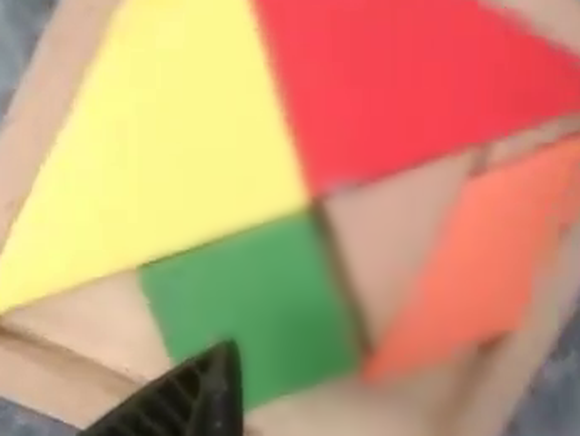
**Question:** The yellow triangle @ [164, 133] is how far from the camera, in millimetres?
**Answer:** About 142 millimeters

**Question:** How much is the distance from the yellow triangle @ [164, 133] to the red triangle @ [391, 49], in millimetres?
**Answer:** About 45 millimeters

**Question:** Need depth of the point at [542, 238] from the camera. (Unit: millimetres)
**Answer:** About 157 millimeters

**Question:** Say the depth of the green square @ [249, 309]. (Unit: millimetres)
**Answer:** About 149 millimeters

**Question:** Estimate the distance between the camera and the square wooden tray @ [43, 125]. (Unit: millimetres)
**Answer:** About 140 millimeters

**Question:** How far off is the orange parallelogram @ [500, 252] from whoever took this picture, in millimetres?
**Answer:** About 156 millimeters

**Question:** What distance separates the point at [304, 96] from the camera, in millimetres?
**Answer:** About 144 millimeters

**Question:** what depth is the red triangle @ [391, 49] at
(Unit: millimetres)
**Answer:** About 145 millimeters

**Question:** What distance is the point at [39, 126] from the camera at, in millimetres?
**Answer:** About 140 millimeters

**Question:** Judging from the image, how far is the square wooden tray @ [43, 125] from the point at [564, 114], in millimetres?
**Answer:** About 100 millimeters

